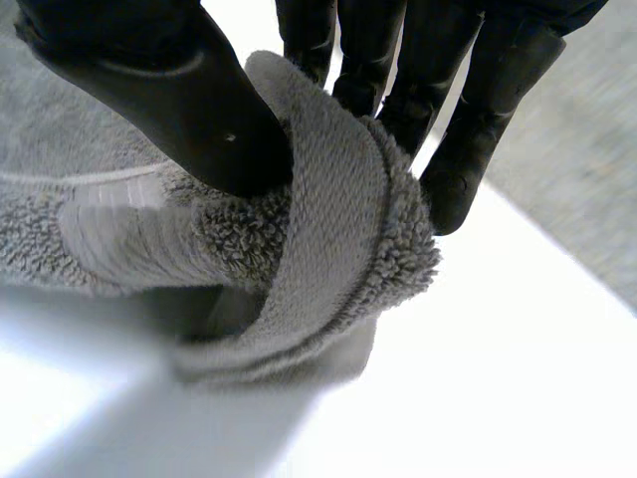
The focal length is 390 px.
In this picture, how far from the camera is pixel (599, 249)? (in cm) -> about 60.6 cm
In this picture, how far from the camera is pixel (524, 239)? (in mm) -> about 579 mm
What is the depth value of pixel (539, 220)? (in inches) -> about 25.1 in
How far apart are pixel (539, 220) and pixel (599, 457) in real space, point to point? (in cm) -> about 40.6 cm
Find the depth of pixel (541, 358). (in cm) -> about 37.2 cm
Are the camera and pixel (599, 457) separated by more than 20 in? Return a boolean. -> false
